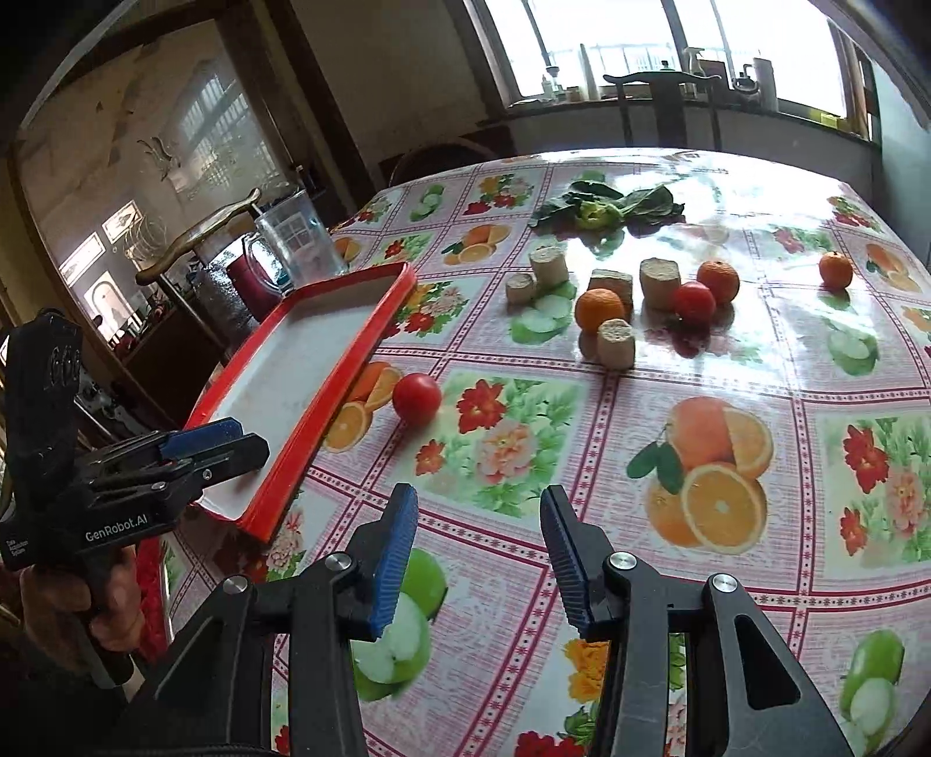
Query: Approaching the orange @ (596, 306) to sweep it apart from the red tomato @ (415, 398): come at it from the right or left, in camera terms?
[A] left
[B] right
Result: A
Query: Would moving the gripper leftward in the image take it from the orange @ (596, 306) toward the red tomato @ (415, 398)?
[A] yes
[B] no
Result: A
